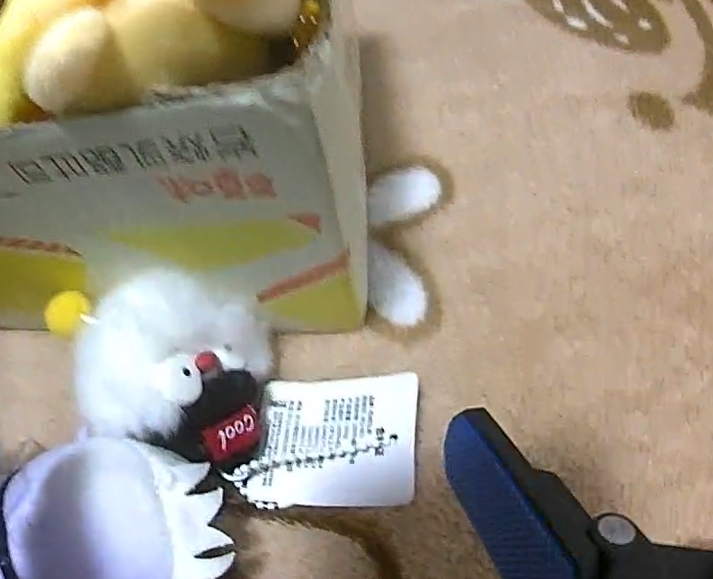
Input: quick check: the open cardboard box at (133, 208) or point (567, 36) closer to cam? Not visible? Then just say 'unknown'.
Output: the open cardboard box at (133, 208)
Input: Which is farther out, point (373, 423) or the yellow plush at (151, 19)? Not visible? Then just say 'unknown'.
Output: point (373, 423)
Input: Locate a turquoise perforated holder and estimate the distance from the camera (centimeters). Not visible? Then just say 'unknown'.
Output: unknown
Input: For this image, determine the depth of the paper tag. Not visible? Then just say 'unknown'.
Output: 16.1 centimeters
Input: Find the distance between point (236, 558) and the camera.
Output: 15.2 centimeters
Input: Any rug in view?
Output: yes
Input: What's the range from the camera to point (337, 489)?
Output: 15.5 centimeters
